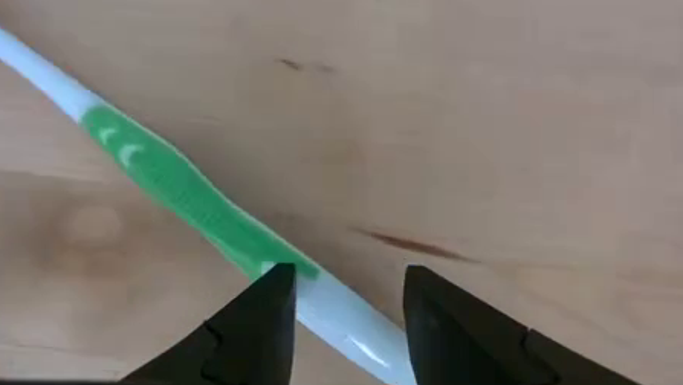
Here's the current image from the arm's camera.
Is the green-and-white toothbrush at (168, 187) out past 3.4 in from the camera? Yes.
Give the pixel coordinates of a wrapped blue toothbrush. Wrapped blue toothbrush not found.
